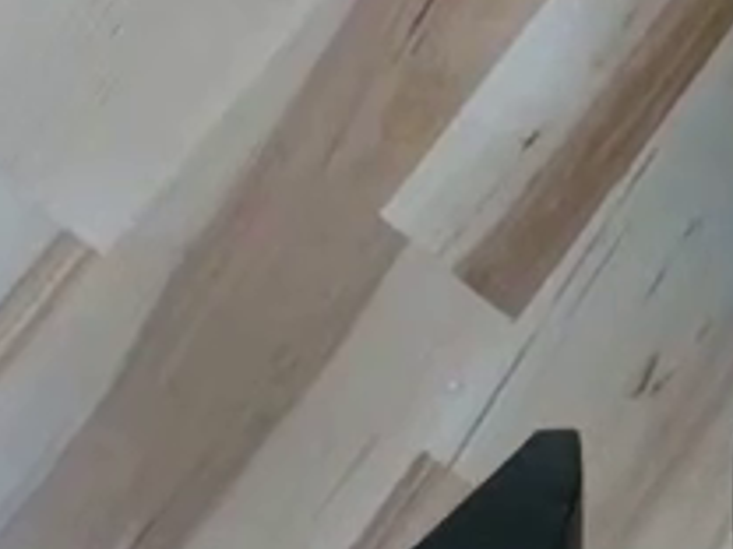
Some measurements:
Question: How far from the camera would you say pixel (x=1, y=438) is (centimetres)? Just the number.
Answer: 27.8

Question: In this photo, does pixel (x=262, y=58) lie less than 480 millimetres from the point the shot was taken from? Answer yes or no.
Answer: yes

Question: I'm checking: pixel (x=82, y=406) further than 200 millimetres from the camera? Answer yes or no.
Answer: yes

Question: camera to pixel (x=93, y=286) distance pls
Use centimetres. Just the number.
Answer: 28.3

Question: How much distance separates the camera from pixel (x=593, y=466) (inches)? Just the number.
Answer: 11.5

